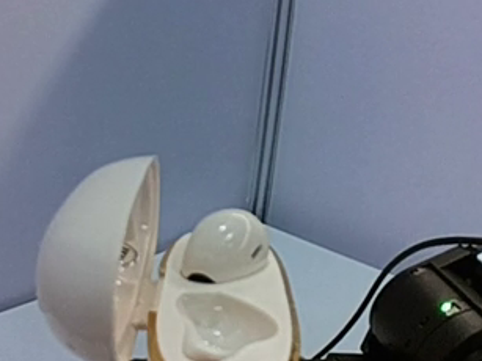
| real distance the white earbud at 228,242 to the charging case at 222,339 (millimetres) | 19 |
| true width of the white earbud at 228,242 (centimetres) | 1.3 |
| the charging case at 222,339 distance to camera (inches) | 2.8 |
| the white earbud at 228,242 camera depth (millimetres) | 86 |
